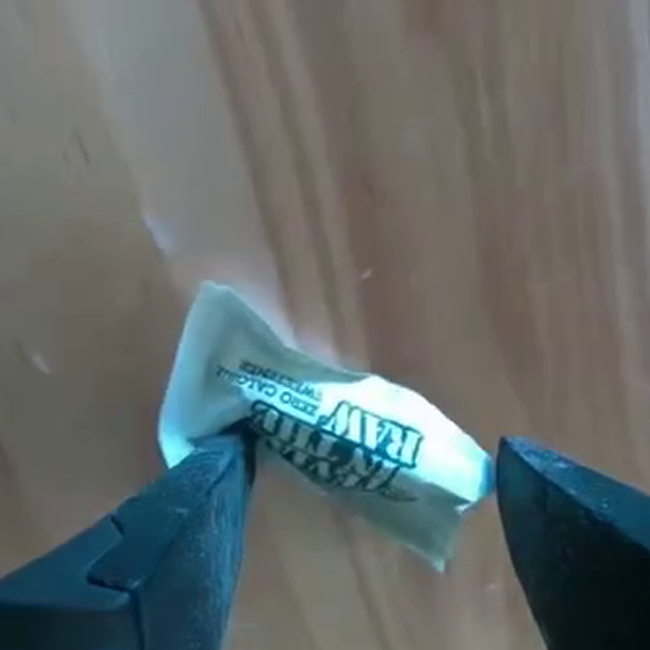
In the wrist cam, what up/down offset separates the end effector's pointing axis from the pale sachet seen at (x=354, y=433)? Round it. 0.01 m up
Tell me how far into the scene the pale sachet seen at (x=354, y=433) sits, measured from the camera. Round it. 0.10 m
